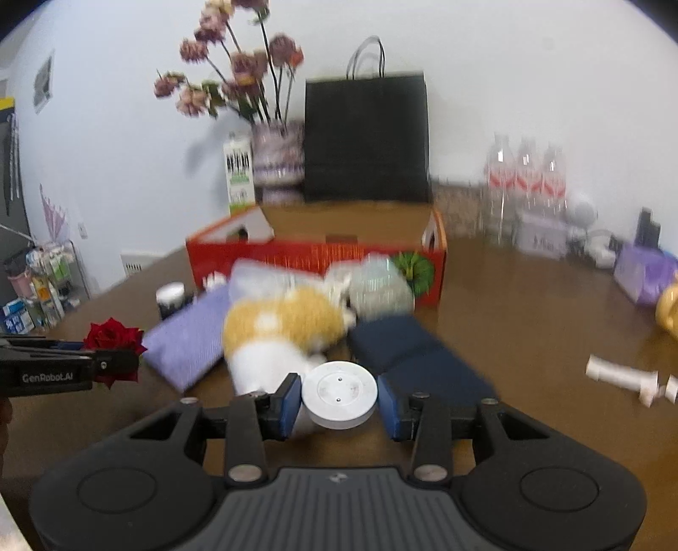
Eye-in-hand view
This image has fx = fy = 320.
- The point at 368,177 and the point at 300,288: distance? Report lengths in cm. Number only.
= 41.2
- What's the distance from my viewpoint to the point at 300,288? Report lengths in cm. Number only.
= 27.1
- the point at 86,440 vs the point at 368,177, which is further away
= point at 368,177
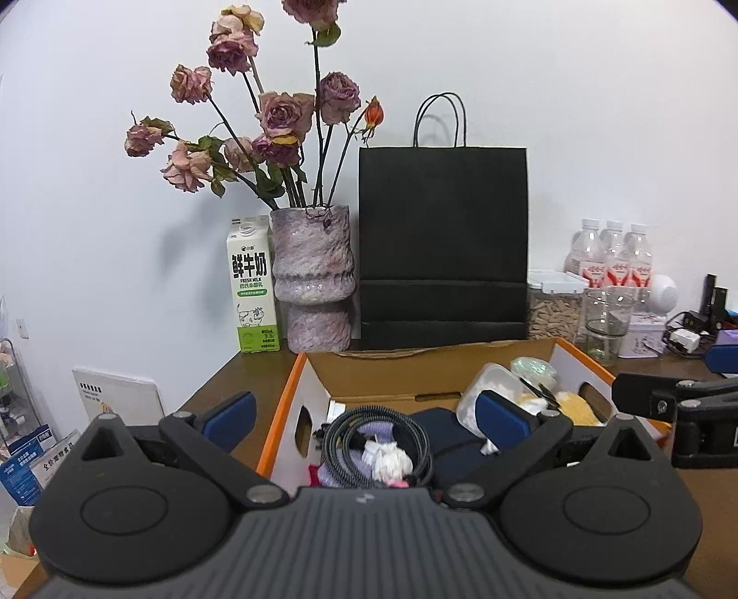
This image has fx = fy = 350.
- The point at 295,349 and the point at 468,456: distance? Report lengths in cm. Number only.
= 36.9
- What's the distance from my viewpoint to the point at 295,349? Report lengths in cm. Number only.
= 56.5
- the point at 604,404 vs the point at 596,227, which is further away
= point at 596,227
